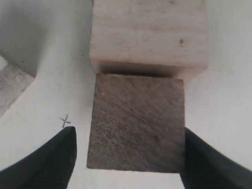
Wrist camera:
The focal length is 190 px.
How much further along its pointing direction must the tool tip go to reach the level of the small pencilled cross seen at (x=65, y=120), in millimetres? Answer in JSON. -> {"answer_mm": 30}
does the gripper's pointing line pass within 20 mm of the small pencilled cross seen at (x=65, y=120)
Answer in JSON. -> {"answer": false}
